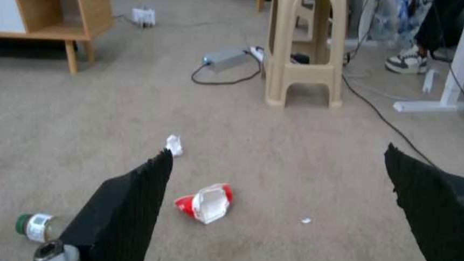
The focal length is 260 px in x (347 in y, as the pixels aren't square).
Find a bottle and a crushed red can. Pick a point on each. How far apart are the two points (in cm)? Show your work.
Bottle: at (42, 227), depth ≈ 63.1 cm
Crushed red can: at (207, 206), depth ≈ 71.9 cm
Difference across the image ≈ 38.5 cm
Depth difference = 71.9 − 63.1 = 8.8 cm
Distance = √(difference across the image² + depth difference²) = √(38.5² + 8.8²) = 39.5 cm
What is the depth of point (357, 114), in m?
1.237
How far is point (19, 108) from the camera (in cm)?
110.8
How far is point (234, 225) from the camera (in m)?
0.730
